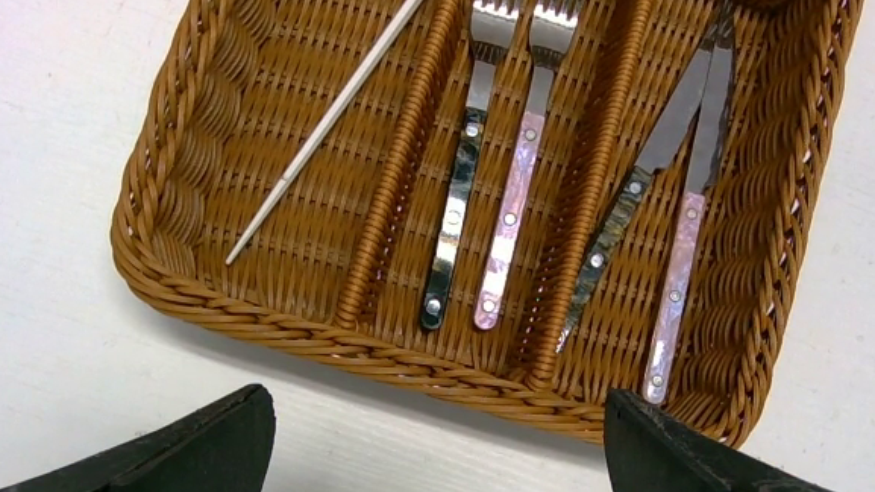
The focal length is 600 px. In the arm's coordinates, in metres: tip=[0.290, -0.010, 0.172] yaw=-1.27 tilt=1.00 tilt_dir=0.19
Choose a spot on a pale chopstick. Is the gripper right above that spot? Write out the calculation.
Pale chopstick: pixel (338, 110)
Where the gripper would land: (396, 397)
Offset right in the image ≈ -0.033 m
Offset up in the image ≈ 0.145 m
Image right, in the arm's axes = (cos(yaw), sin(yaw)) = (cos(-1.27), sin(-1.27)) = (0.296, -0.955)
Image up, in the arm's axes = (-sin(yaw), cos(yaw)) = (0.955, 0.296)
Move = offset right * image right + offset up * image up = -0.033 * (0.296, -0.955) + 0.145 * (0.955, 0.296) = (0.129, 0.074) m
Target = tip + move = (0.290, -0.010) + (0.129, 0.074) = (0.419, 0.064) m
Distance to move = sqrt(0.129^2 + 0.074^2) = 0.149 m
Lined up (within 0.02 m)? 0.149 >= 0.02, so no
